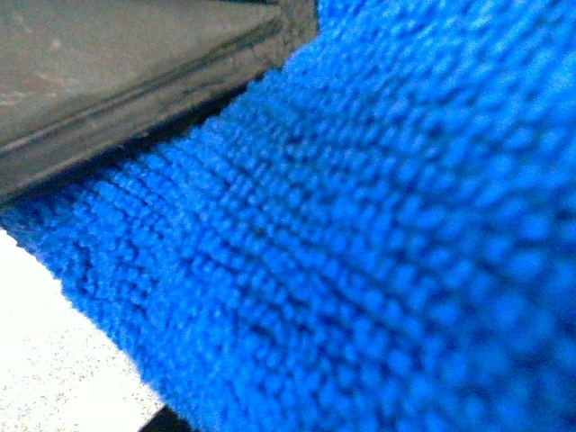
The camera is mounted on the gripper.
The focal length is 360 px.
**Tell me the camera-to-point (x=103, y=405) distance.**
About 38 centimeters.

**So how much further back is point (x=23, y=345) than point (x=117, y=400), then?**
About 9 centimeters.

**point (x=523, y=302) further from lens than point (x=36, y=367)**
No.

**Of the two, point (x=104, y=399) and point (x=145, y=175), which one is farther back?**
Point (x=104, y=399).

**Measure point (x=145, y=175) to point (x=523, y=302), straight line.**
About 6 centimeters.

